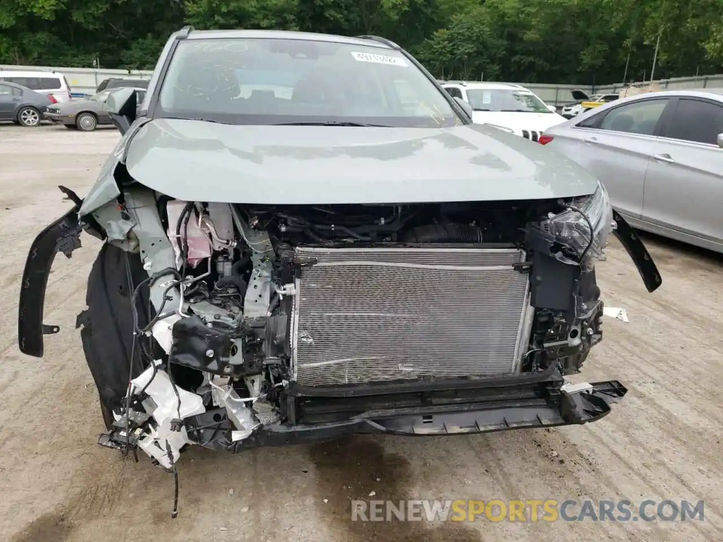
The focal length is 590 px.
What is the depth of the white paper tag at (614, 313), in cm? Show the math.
Opposite edges: (603, 309), (628, 318)
Actual span ≈ 12.8 cm
Apparent span = √((628 - 603)² + (318 - 309)²) = 27 px
Distance = focal length × actual span / apparent span = 590 × 12.8 / 27 = 279.7 cm
